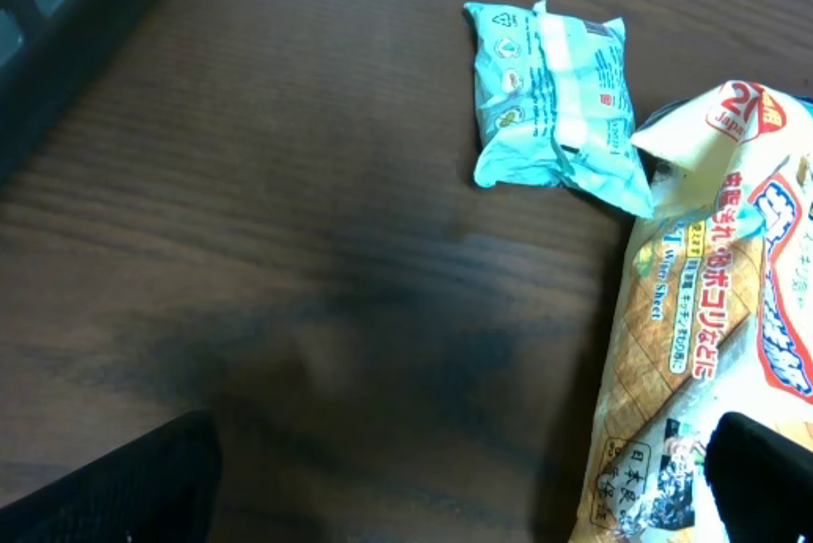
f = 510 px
The distance from the fingertips to the pale teal plastic packet is 6.4 inches.
